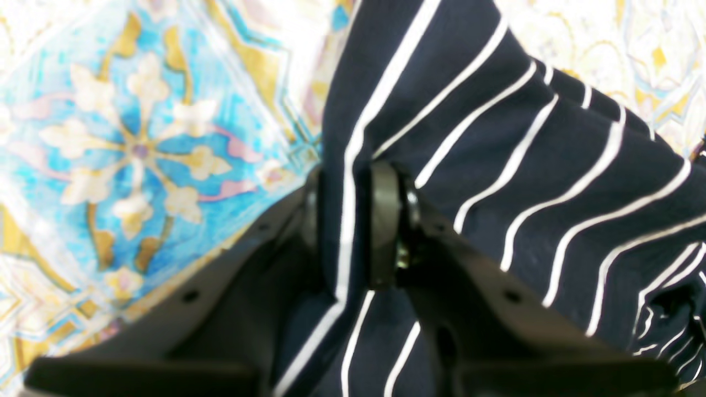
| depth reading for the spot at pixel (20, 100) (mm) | 97 |
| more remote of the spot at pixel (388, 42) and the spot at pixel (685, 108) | spot at pixel (685, 108) |
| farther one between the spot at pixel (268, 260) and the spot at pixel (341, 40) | spot at pixel (341, 40) |
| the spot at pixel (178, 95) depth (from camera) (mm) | 109 |
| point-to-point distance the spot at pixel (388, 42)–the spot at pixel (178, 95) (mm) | 80 |
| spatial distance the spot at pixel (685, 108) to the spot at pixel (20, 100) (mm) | 330 |
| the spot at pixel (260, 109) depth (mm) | 117 |
